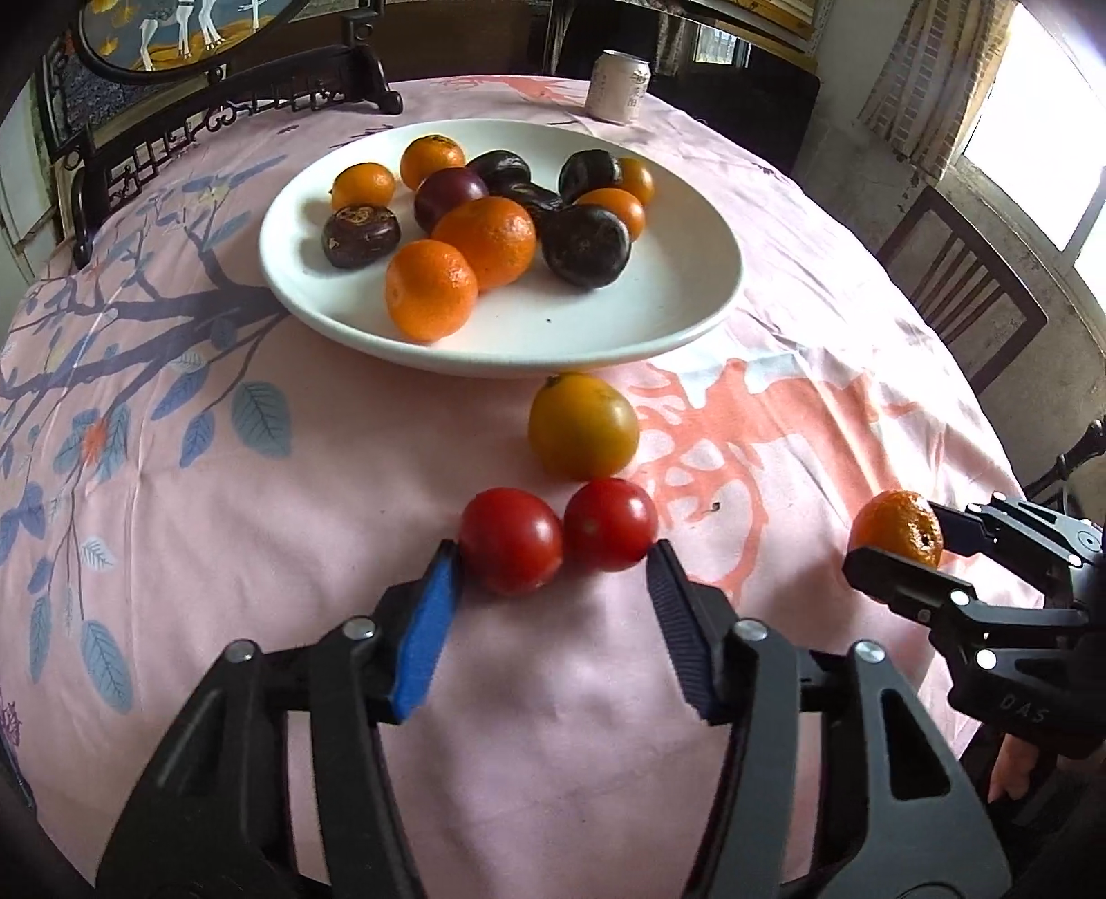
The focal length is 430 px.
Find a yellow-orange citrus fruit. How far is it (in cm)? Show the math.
Position in the image: (583, 426)
Opposite edges: (529, 417), (639, 439)
Apparent size = sqrt((639 - 529)**2 + (439 - 417)**2) = 112 px
True size ~ 3.5 cm
Depth = focal length * true size / apparent size = 430 * 3.5 / 112 = 13.4 cm
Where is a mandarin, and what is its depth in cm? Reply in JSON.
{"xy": [897, 530], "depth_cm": 11.4}
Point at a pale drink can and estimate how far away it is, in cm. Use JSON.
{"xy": [619, 87], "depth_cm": 34.7}
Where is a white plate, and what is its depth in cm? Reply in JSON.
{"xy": [664, 305], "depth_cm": 19.6}
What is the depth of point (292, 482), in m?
0.130
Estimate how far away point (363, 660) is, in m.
0.068
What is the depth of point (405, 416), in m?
0.152
